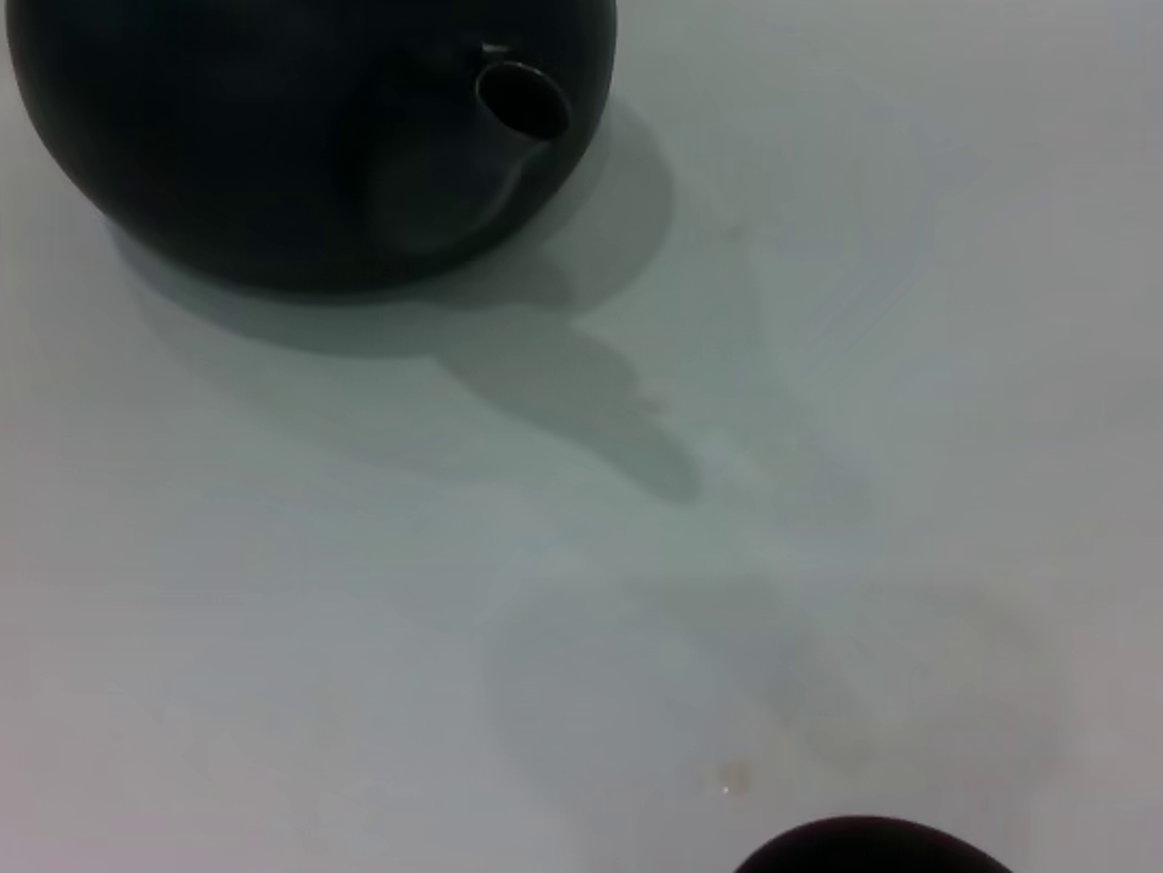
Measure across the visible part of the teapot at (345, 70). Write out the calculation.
True span ≈ 12.1 cm
Opposite edges: (16, 70), (612, 70)
Apparent span = 612 − 16 = 596 px
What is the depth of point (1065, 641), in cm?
24.3
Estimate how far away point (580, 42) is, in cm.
26.5
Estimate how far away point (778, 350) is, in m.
0.293
